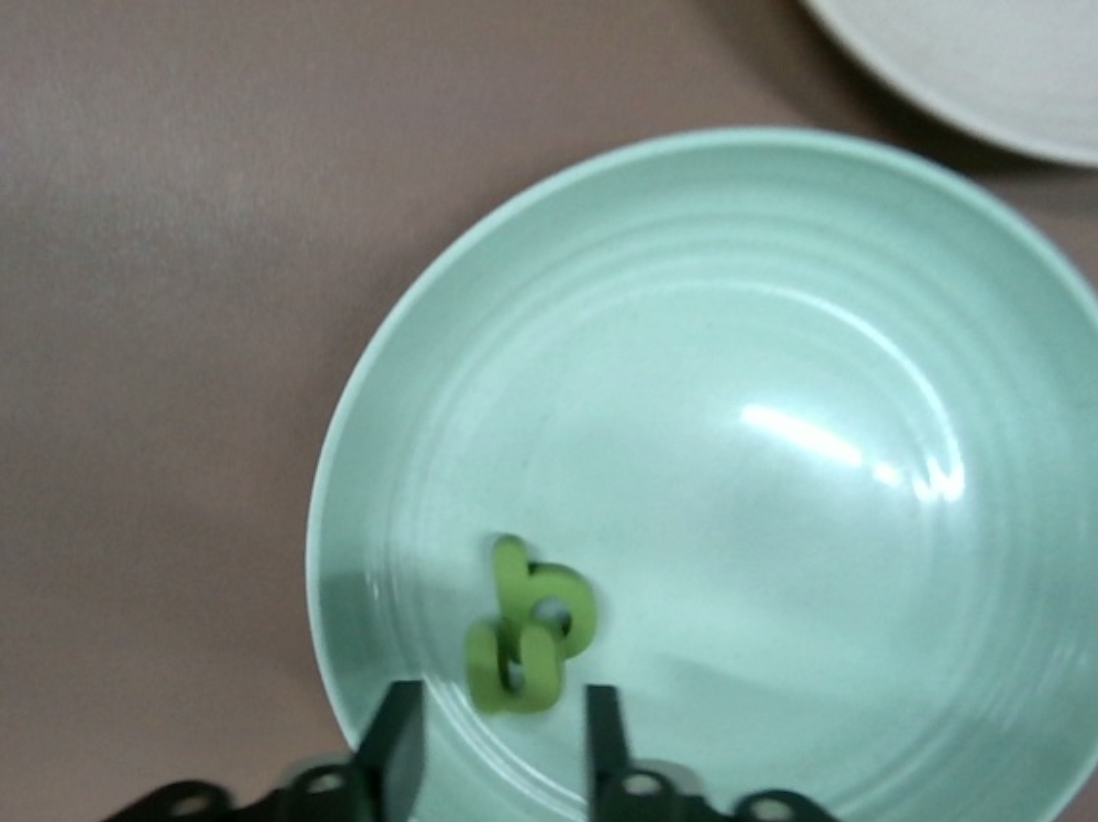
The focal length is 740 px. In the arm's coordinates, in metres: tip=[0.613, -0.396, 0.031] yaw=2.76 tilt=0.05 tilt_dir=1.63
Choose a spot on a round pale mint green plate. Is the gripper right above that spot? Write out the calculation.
Round pale mint green plate: at (769, 381)
Going straight down, the gripper lands at: (505, 712)
Offset right in the picture ≈ 0.068 m
Offset up in the picture ≈ 0.079 m
Picture right, in the arm's axes = (cos(yaw), sin(yaw)) = (cos(2.76), sin(2.76)) = (-0.928, 0.372)
Picture up, in the arm's axes = (-sin(yaw), cos(yaw)) = (-0.372, -0.928)
Move = offset right × picture right + offset up × picture up = 0.068 × (-0.928, 0.372) + 0.079 × (-0.372, -0.928) = (-0.092, -0.048) m
Target = tip + move = (0.613, -0.396) + (-0.092, -0.048) = (0.521, -0.444) m
Distance to move = √((-0.092)² + (-0.048)²) = 0.104 m
Lined up (within 0.02 m)? 0.104 ≥ 0.02, so no
